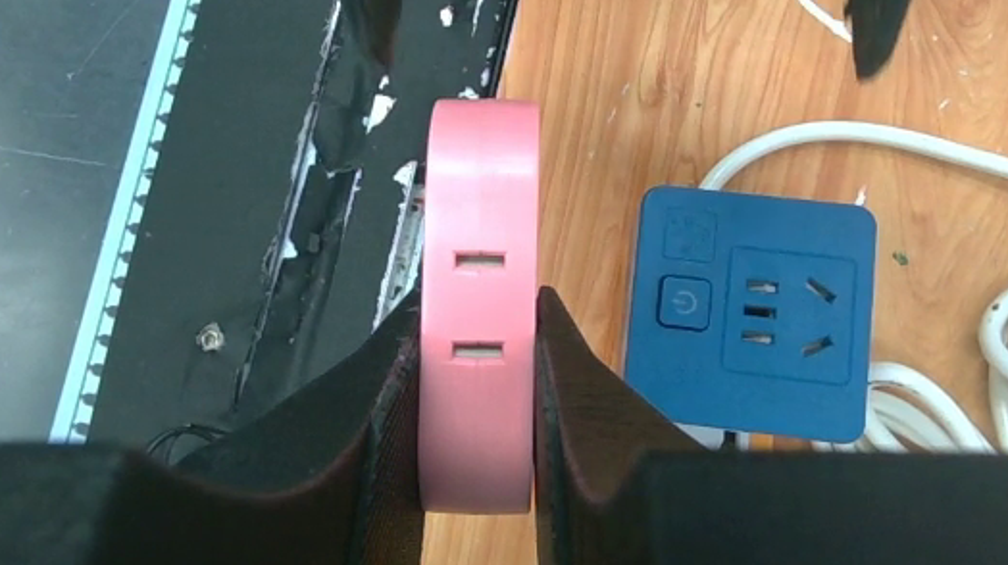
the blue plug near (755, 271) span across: 0.058 metres
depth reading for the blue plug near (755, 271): 0.206 metres
